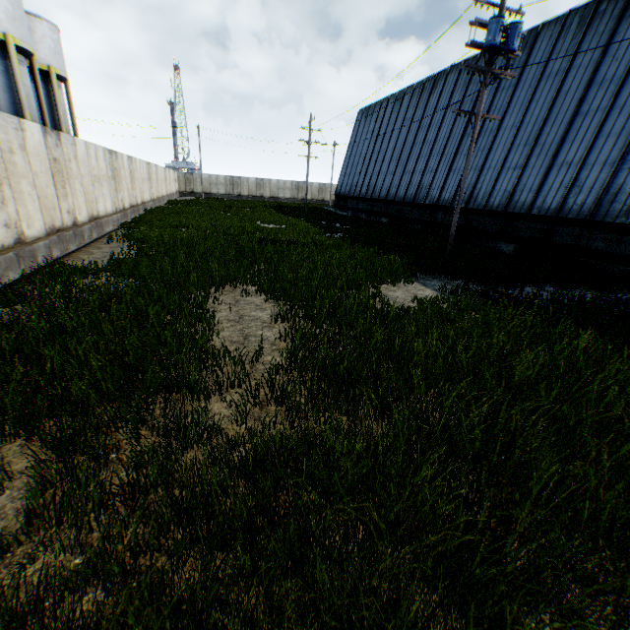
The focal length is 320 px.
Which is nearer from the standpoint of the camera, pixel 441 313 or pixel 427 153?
pixel 441 313

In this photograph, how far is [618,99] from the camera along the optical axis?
1306 centimetres

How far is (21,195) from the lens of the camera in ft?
25.9

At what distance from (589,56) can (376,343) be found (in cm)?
1918

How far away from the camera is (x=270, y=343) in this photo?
224 inches

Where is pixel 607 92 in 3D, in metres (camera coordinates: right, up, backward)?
(12.53, 9.54, -13.48)

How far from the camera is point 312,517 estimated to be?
7.39 feet

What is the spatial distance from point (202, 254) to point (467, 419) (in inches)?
367

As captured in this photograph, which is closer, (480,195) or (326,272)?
(326,272)

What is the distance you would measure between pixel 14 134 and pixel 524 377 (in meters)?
12.1

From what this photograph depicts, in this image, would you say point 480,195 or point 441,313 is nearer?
point 441,313

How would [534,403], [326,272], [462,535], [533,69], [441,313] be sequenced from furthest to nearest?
[533,69] > [326,272] > [441,313] > [534,403] > [462,535]

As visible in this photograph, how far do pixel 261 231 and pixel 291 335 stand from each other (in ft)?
44.4

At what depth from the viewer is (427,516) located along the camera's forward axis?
2.33 m

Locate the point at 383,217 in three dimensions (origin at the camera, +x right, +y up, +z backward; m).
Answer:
(6.19, 8.86, -28.48)

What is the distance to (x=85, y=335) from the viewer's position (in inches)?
196

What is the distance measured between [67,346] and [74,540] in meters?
2.88

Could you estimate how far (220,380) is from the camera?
450 centimetres

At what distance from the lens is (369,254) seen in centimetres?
1308

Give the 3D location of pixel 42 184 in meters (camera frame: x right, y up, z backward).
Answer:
(-7.74, 3.71, -8.95)

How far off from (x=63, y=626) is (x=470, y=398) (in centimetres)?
397

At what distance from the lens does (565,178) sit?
571 inches

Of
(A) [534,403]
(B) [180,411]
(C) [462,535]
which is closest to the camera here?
(C) [462,535]
